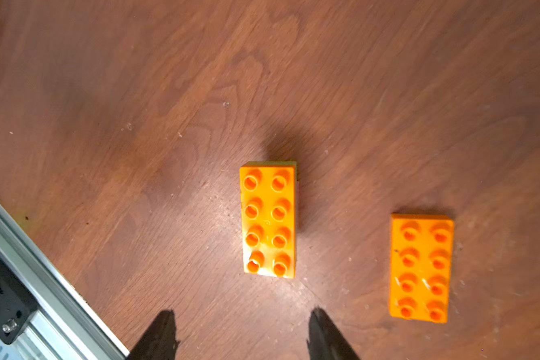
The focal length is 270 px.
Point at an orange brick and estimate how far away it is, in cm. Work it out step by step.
Position in the image: (422, 234)
Edges: (419, 319), (422, 215)
Span in pixels = √((422 − 419)² + (319 − 215)²) = 104 px
Real span ≈ 6.4 cm
Distance from the camera = focal length × real span ÷ span in pixels = 270 × 6.4 ÷ 104 = 16.6 cm
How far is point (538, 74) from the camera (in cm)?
14.5
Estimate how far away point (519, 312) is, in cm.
16.8
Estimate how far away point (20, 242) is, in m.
0.29
